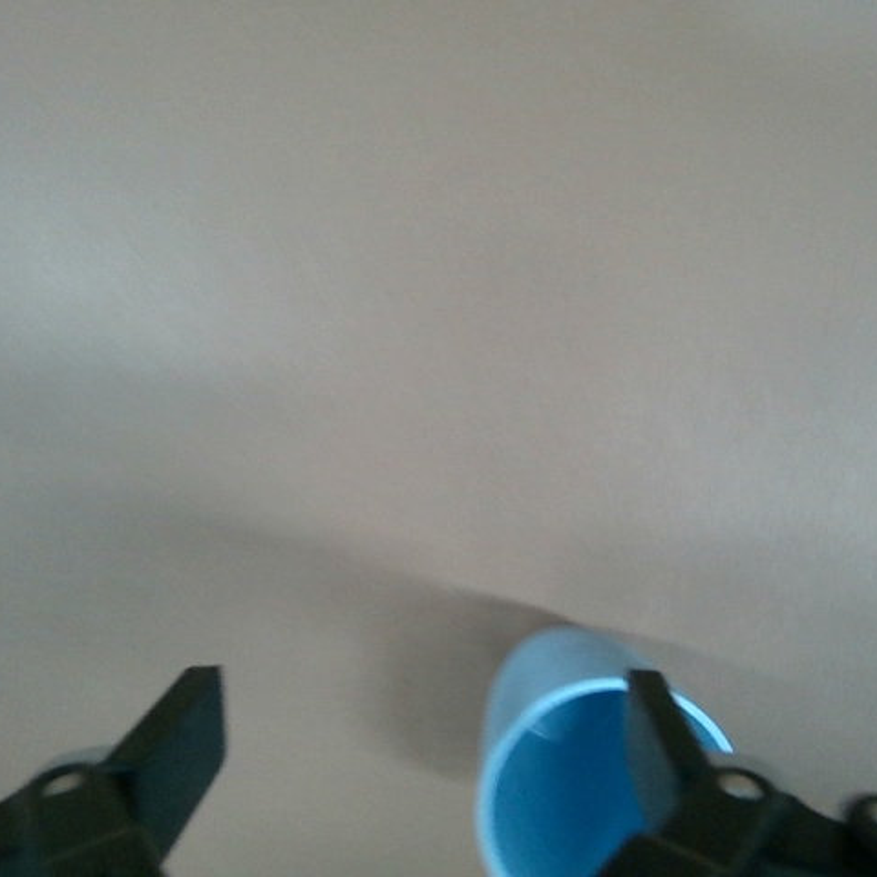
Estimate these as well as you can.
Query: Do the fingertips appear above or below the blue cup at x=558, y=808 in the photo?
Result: The fingertips appear above the blue cup at x=558, y=808 in the photo.
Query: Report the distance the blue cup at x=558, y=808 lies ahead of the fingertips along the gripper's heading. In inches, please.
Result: About 2.9 inches along the axis.
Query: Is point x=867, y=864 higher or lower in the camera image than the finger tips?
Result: Point x=867, y=864 is lower in the camera image.
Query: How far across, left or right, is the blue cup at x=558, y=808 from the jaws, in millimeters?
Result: 41 millimeters right or so.
